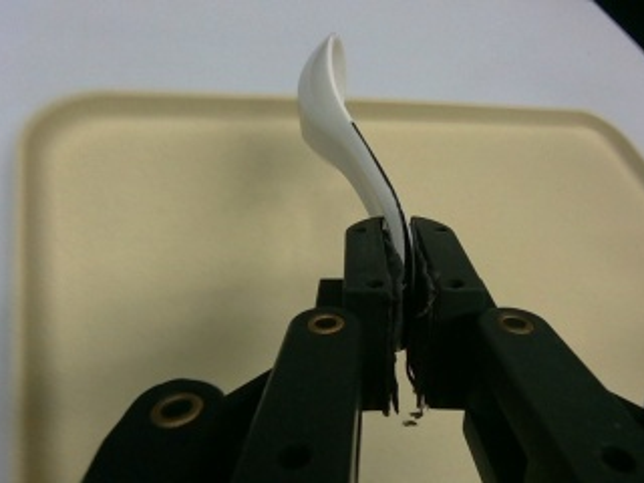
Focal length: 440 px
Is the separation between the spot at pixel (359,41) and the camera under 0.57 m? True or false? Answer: true
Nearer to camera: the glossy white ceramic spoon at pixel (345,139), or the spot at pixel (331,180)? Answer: glossy white ceramic spoon at pixel (345,139)
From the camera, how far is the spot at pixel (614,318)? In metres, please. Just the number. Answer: 0.225
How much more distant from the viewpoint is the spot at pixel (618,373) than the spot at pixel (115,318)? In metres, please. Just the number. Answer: 0.048
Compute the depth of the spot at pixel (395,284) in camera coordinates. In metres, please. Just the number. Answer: 0.089
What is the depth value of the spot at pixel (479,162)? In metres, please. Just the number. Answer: 0.263
